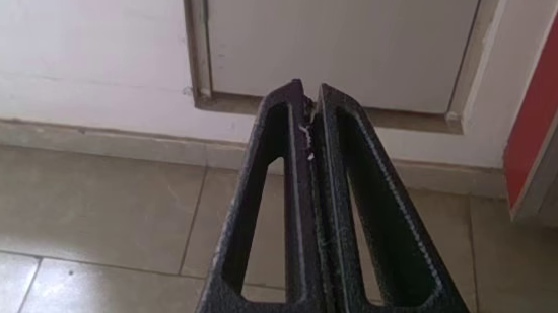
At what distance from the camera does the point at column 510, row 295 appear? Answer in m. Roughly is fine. The camera is 1.3 metres from the point at column 510, row 295.
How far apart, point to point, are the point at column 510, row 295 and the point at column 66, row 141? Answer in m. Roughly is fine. It comes to 1.0 metres.
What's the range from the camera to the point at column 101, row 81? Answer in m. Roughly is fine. Maybe 1.3 metres.
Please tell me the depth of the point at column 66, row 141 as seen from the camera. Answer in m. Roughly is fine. It's roughly 1.5 metres from the lens.
